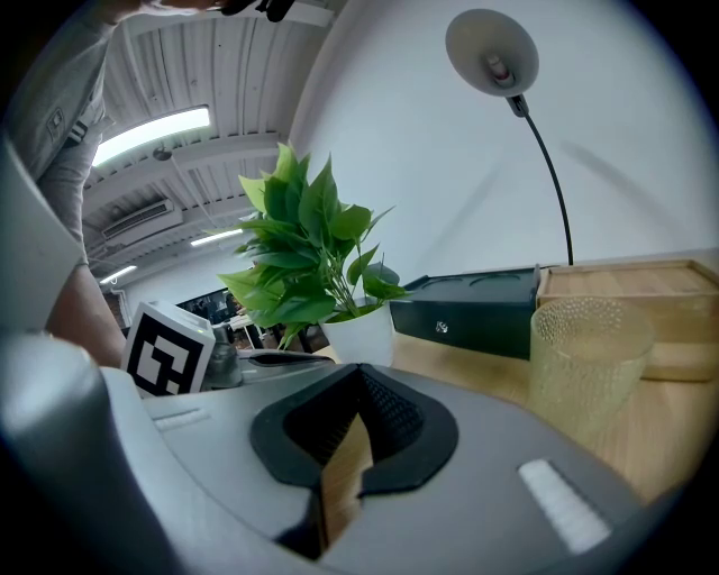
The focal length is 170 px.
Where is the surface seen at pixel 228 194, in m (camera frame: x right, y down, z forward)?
(-2.329, -1.595, 2.453)

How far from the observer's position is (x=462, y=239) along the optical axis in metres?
0.603

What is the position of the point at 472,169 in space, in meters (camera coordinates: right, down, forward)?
(0.407, -0.401, 0.466)

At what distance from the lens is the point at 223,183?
2.102 m

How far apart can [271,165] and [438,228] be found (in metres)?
2.827

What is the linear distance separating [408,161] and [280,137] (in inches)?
77.57

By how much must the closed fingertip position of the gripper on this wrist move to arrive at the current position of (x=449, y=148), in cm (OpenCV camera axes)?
(35.7, -55.8, 38.9)

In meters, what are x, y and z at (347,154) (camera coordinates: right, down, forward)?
(-0.061, -0.841, 0.962)

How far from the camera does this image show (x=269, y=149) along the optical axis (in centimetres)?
158.2

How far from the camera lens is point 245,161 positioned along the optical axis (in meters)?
1.874

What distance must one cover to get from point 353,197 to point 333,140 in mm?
481

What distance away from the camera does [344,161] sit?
101.3cm

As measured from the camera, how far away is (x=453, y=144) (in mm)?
477

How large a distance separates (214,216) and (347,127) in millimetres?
3036

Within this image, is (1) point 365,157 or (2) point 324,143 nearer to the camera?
(1) point 365,157

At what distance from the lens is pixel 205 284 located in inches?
125.45

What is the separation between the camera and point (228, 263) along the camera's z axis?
346.0cm

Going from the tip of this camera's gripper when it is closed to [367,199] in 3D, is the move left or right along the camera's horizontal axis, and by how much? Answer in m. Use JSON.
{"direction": "right", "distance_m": 0.073}

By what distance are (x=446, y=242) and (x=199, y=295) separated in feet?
15.521

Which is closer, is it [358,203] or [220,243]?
[358,203]

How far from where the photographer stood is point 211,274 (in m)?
3.268

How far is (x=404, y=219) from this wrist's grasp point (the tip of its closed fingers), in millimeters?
830

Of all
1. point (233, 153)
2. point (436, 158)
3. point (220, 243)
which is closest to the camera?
point (436, 158)

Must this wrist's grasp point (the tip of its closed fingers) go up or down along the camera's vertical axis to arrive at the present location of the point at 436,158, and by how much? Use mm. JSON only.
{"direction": "up", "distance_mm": 547}

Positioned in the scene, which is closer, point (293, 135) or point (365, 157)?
point (365, 157)

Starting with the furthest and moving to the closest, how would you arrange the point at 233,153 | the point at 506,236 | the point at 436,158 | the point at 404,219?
the point at 233,153 → the point at 404,219 → the point at 436,158 → the point at 506,236

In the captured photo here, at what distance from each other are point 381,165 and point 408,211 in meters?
0.299
